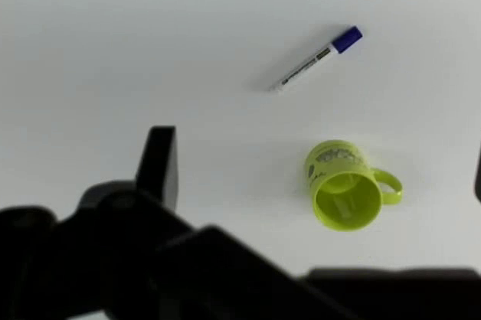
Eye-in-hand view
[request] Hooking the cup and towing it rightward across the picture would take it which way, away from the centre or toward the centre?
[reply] away from the centre
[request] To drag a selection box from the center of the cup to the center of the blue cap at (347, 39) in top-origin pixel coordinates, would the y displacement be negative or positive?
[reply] negative
